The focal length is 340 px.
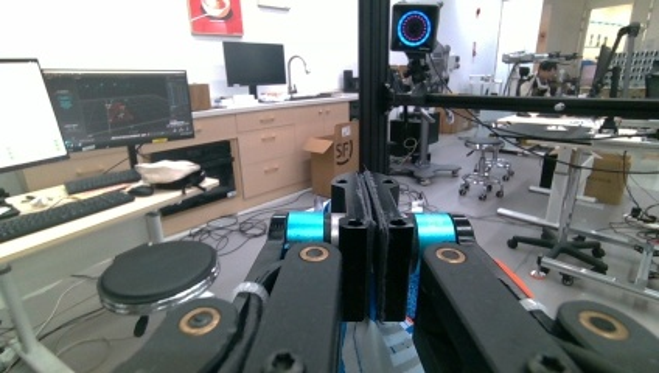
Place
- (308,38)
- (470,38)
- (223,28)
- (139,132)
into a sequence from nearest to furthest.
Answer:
1. (139,132)
2. (223,28)
3. (308,38)
4. (470,38)

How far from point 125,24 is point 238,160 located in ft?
4.164

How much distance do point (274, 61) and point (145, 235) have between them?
2105mm

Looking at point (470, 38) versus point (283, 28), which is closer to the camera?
point (283, 28)

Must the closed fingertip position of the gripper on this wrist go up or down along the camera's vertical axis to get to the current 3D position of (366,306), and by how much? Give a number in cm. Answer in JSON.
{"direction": "down", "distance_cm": 2.3}

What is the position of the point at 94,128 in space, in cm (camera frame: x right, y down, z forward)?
(-98.9, -24.3, 140.5)

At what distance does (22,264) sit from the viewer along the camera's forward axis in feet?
4.188

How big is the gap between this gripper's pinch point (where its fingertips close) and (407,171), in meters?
3.547

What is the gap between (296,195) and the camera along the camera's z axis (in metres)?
3.128

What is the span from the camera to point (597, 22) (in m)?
4.207

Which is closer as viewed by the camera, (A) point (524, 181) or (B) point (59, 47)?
(B) point (59, 47)

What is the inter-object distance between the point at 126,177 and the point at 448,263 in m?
1.671

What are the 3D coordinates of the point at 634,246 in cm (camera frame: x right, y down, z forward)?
(174.2, 34.4, 191.1)

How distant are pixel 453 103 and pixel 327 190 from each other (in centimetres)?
207.7

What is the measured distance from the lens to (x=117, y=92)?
1434 millimetres

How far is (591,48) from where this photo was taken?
4294mm

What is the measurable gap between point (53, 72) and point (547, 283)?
7.953 ft

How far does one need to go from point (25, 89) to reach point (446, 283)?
5.108ft

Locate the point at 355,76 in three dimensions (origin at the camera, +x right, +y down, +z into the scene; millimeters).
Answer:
(301, -1295, 4001)

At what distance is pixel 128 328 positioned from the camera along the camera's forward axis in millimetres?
1521

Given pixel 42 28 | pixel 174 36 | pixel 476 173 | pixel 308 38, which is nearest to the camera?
pixel 42 28

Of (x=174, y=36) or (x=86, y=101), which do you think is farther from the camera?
(x=174, y=36)

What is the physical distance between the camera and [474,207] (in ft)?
8.921

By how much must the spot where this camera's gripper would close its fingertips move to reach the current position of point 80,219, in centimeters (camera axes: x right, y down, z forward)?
(-84.3, 10.6, 100.2)

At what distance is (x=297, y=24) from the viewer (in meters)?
3.424

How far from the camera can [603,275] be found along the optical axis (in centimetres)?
161.9

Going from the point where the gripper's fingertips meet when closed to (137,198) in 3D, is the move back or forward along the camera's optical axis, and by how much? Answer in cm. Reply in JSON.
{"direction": "forward", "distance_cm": 118.0}
